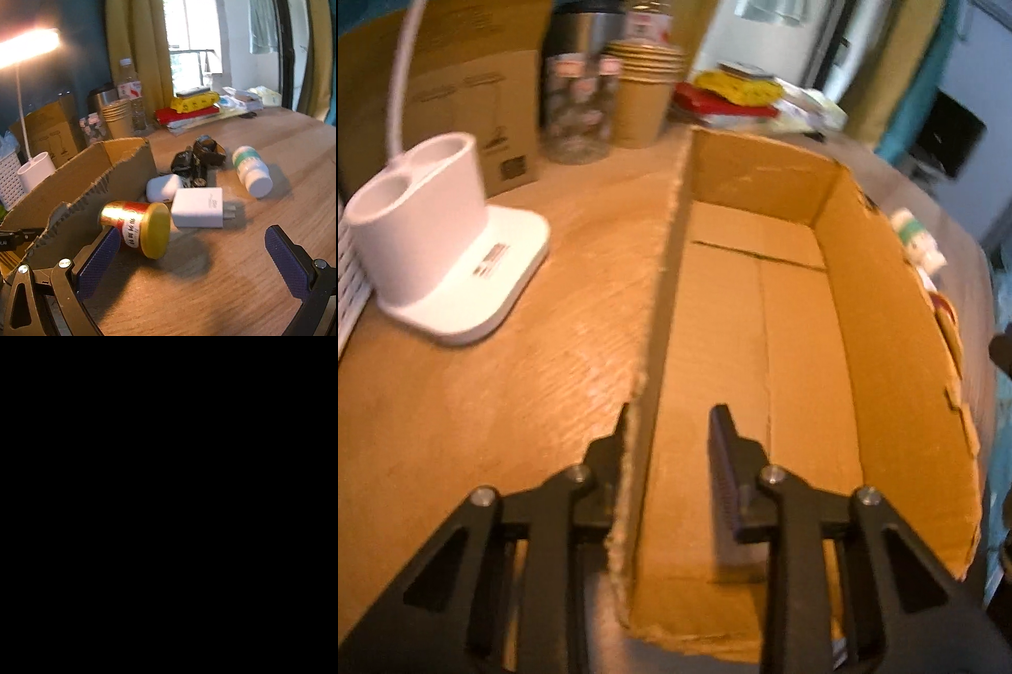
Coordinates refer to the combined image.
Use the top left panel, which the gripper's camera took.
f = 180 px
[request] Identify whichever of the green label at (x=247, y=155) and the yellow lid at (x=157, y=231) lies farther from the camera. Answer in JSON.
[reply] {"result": "green label"}
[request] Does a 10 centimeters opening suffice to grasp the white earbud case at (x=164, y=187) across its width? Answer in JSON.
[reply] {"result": true}
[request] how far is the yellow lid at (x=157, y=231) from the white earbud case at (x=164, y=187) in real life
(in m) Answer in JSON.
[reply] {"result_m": 0.09}
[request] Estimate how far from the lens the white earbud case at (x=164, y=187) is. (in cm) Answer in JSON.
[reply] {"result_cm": 24}
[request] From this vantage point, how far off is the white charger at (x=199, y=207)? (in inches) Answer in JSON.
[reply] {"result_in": 7}
